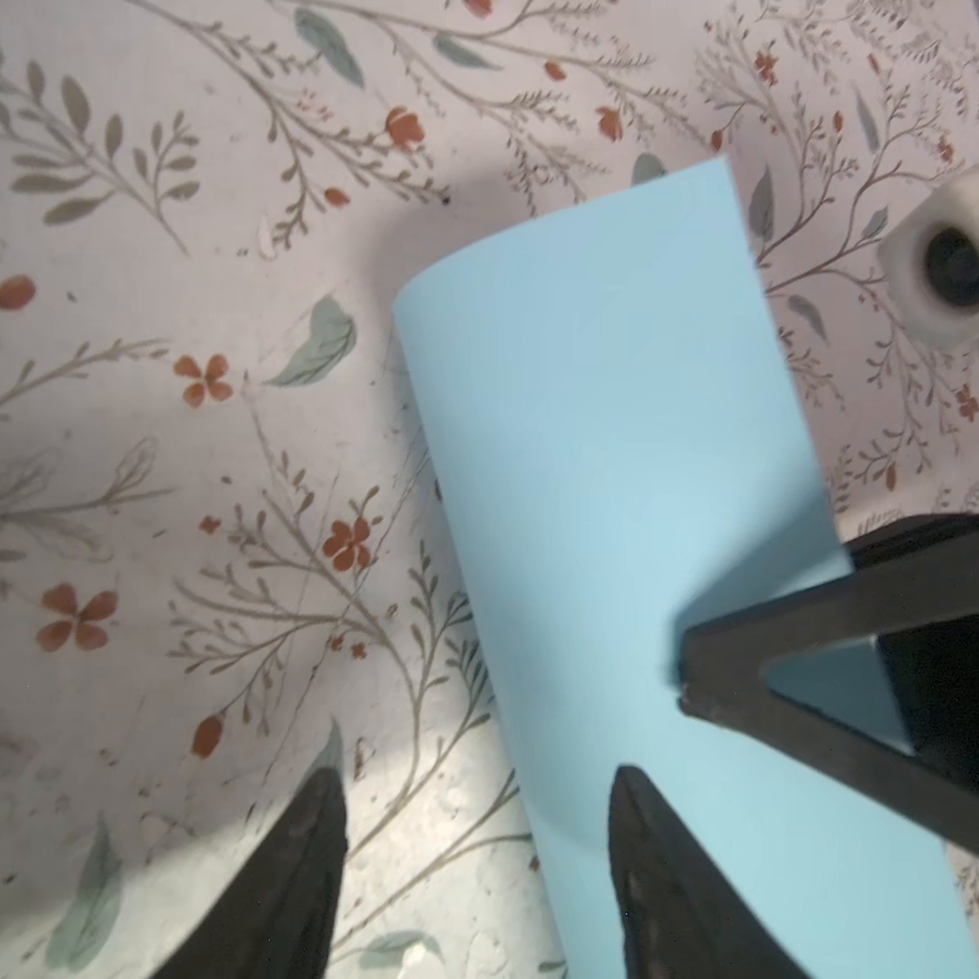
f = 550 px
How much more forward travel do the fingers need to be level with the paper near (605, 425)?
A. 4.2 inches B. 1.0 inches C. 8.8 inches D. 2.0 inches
D
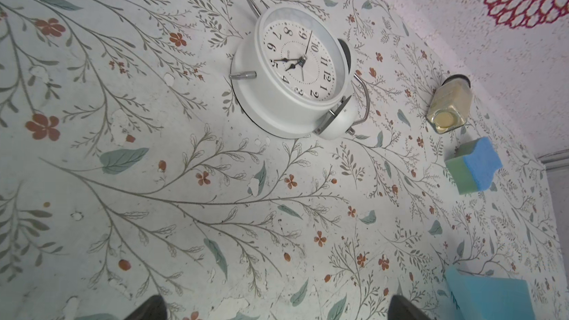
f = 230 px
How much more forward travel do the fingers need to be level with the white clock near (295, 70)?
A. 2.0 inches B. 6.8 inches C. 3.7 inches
B
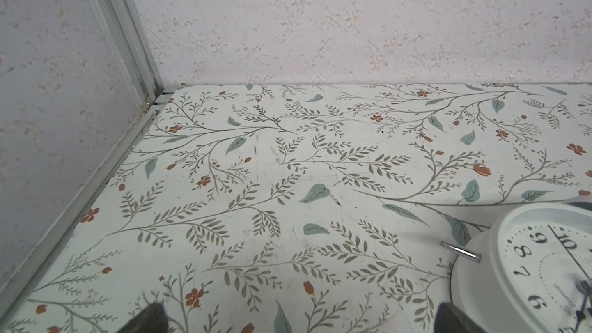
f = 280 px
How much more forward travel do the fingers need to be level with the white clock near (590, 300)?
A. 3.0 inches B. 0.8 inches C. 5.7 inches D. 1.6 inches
D
